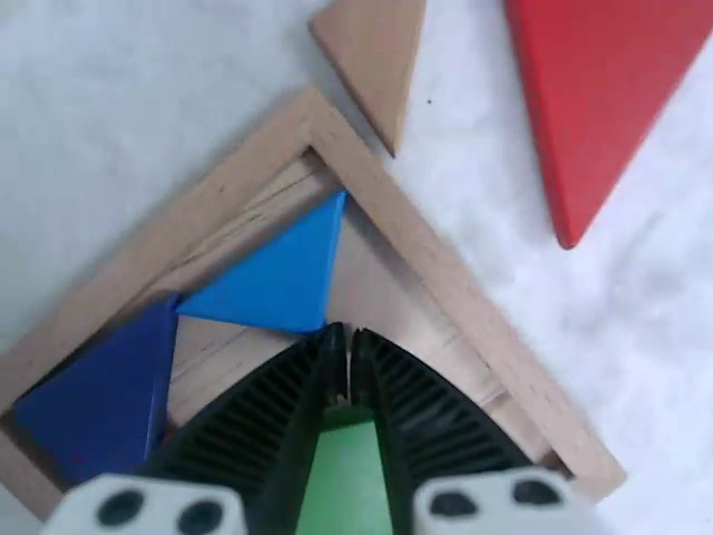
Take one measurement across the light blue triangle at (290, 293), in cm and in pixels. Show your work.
Physical span ≈ 2.3 cm
Endpoints: (259, 249), (315, 329)
Span in pixels = √((315 − 259)² + (329 − 249)²) = 98 px
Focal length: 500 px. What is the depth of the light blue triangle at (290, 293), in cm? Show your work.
Distance = focal length × physical span / span in pixels = 500 × 2.3 / 98 = 11.7 cm
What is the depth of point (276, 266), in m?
0.115
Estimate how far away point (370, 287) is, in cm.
12.1
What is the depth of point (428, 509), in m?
0.069
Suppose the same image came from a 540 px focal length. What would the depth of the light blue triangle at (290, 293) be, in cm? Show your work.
Distance = focal length × physical span / span in pixels = 540 × 2.3 / 98 = 12.7 cm
